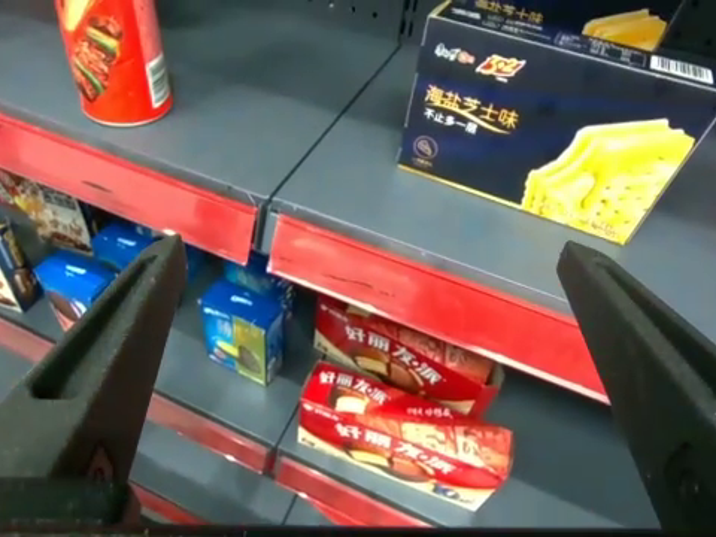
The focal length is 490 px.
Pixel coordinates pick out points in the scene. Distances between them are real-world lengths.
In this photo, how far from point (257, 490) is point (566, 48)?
0.878 m

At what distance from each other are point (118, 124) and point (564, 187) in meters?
0.313

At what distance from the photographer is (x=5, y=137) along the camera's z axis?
358 millimetres

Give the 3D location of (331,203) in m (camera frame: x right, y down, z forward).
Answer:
(-0.018, -0.042, 0.321)

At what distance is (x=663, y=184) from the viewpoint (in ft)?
0.968

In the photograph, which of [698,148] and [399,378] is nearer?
[698,148]

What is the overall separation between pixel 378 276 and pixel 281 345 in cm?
39.5

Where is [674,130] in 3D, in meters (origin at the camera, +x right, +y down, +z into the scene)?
(0.174, -0.076, 0.274)

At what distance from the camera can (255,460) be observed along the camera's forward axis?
0.647 meters

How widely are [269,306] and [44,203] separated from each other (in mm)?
409

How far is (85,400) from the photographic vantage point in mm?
75

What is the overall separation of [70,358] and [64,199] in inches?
28.62

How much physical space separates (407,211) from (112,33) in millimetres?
224

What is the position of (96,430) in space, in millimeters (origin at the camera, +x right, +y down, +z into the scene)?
(-42, 26, 76)

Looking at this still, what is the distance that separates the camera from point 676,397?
0.273 ft

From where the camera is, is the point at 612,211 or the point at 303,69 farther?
the point at 303,69

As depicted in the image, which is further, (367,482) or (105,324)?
(367,482)

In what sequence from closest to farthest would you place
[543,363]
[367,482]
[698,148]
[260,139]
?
[543,363], [260,139], [698,148], [367,482]

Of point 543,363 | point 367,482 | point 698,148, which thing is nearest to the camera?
point 543,363

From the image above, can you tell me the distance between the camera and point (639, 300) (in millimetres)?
103

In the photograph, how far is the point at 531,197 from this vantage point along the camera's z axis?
1.084ft

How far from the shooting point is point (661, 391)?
8.7 centimetres

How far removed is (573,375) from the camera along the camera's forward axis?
0.959 ft
